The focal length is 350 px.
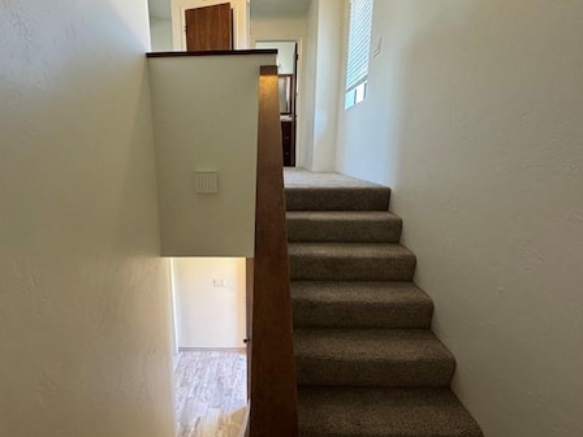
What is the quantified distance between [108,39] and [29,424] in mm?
1602

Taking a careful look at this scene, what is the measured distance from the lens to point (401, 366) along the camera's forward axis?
1.72 metres

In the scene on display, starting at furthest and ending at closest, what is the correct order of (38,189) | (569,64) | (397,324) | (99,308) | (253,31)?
(253,31) > (397,324) > (99,308) > (569,64) > (38,189)

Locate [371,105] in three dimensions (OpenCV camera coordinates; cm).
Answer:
(66, -96, 315)

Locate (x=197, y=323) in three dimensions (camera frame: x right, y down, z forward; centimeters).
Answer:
(-146, 160, 508)

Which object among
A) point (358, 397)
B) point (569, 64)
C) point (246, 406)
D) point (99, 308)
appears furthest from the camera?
point (246, 406)

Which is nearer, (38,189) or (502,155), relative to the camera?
(38,189)

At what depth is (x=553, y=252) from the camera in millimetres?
1173

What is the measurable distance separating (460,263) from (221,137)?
1.70 meters

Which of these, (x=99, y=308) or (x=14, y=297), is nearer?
(x=14, y=297)

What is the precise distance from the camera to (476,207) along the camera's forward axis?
1.58m

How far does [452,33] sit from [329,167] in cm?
289

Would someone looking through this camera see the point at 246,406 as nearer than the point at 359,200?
No

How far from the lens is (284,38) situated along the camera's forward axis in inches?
229

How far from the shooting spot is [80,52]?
127 cm

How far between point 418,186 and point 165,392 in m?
2.40

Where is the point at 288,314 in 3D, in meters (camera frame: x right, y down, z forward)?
(-0.01, 0.25, 0.90)

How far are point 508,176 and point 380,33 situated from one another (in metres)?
2.06

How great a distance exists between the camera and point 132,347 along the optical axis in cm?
183

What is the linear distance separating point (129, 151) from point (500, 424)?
2117mm

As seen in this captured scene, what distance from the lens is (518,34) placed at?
53.7 inches

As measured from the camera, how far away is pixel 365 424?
1.50m

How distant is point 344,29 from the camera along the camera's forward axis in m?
4.36
